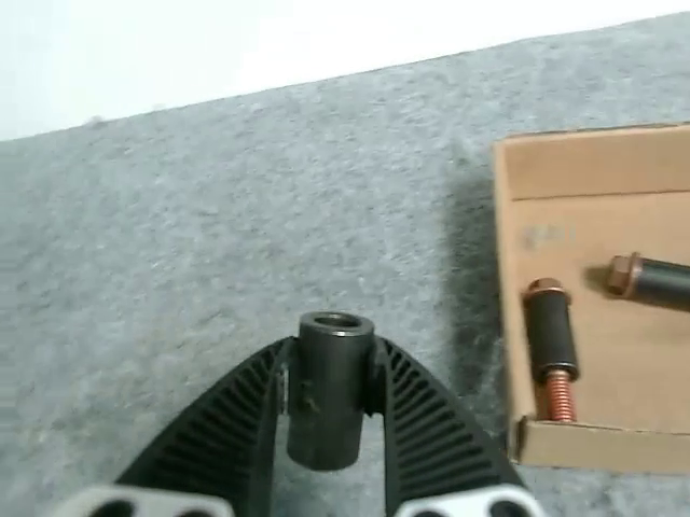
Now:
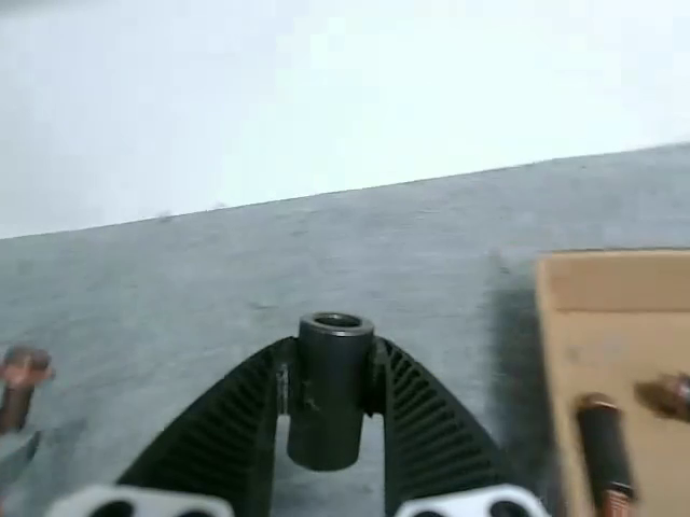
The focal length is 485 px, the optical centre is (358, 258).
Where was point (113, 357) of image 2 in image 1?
[55, 274]
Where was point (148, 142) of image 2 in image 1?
[67, 37]
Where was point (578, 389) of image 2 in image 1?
[529, 276]
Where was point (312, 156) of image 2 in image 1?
[254, 45]
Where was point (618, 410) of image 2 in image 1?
[566, 294]
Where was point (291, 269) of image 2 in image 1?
[239, 173]
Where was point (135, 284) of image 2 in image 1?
[72, 198]
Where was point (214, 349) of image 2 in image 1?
[160, 260]
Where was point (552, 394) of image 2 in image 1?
[500, 282]
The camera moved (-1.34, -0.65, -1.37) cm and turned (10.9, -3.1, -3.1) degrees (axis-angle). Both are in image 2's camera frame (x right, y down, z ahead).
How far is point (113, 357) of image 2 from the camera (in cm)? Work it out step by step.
Match in image 1: (55, 274)
Lens distortion: small
With the camera's turn undone = (55, 274) rotated by (-10.9, 3.1, 3.1) degrees = (82, 350)
Parallax in x = 82 - 113 = -31 px
Pixels from centre = 82 - 358 = -276 px
Depth = (focal length · move right - pixels from centre · move ahead) / parallax = (485 · (-1.34) - (-276) · (-1.37)) / (-31) = (-649.9 - 378.12) / (-31) = -1028.02 / (-31) = 33.2 cm
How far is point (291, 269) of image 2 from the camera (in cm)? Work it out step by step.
Match in image 1: (239, 173)
Lens distortion: small
With the camera's turn undone = (239, 173) rotated by (-10.9, 3.1, 3.1) degrees = (270, 261)
Parallax in x = 270 - 291 = -21 px
Pixels from centre = 270 - 358 = -88 px
Depth = (focal length · move right - pixels from centre · move ahead) / parallax = (485 · (-1.34) - (-88) · (-1.37)) / (-21) = (-649.9 - 120.56) / (-21) = -770.46 / (-21) = 36.7 cm
